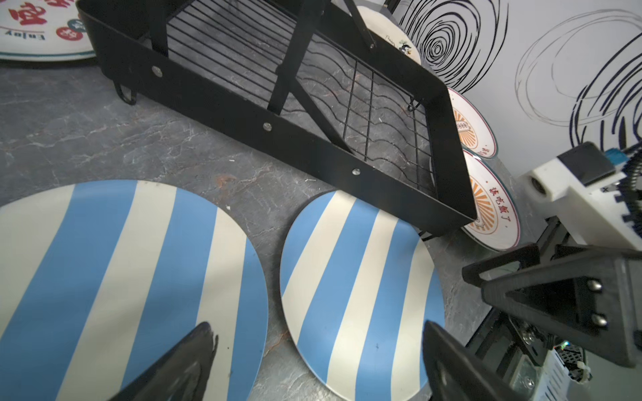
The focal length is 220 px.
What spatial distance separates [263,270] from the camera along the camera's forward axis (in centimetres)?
21.1

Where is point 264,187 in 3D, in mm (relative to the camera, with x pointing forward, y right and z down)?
(247, -60, -15)

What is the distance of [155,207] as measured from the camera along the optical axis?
0.19 meters

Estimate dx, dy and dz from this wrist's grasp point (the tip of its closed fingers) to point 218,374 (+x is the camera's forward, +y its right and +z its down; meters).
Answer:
(0.071, -0.073, 0.067)

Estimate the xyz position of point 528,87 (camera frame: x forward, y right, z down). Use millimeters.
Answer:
(521, 483, -251)

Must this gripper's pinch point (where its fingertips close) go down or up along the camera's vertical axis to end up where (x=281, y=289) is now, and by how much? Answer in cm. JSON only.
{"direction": "down", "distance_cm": 2.2}

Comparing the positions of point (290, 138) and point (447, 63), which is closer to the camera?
point (290, 138)

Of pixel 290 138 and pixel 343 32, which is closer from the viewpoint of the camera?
pixel 290 138

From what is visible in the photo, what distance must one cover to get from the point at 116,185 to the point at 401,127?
0.37m

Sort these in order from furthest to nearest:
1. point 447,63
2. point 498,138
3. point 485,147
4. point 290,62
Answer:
point 447,63, point 498,138, point 485,147, point 290,62

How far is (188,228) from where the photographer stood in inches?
7.72

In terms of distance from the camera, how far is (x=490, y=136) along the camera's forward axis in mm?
532

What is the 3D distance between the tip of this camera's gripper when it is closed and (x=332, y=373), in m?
0.13

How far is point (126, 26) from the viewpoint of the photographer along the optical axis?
21.8cm

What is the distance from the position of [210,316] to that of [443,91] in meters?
0.48

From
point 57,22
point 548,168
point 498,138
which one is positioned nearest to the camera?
point 548,168

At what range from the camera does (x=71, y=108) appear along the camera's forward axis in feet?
0.65

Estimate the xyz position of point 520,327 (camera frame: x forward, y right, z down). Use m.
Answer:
(0.306, 0.274, 0.158)

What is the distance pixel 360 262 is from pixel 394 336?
3.03 inches

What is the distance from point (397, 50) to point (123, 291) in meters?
0.47

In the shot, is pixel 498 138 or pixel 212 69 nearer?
pixel 212 69

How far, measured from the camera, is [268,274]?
0.695 feet

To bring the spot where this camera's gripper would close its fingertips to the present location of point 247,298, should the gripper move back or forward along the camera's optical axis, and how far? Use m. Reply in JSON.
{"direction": "forward", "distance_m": 0.098}

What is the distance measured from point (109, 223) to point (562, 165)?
375mm

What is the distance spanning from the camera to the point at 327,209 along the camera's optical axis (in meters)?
0.26

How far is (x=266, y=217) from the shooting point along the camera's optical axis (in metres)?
0.23

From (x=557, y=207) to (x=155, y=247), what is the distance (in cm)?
35.8
